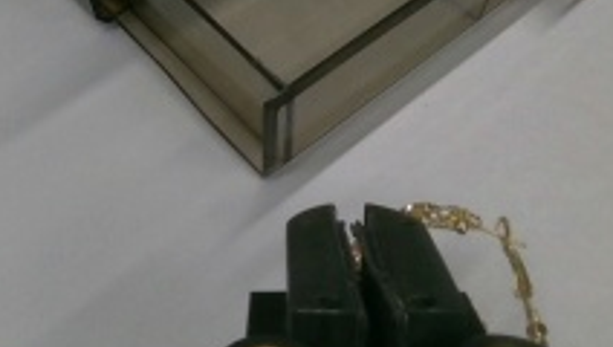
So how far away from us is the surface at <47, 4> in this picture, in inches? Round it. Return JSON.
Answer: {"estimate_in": 7}
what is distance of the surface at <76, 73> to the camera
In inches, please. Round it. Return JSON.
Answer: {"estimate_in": 7}
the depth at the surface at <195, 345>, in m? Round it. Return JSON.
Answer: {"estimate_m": 0.13}
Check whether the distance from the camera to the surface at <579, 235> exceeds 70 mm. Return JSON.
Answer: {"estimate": true}
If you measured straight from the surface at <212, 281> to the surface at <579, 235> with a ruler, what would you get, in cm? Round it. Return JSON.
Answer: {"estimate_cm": 9}
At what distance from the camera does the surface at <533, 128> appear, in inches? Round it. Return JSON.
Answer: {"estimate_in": 7}
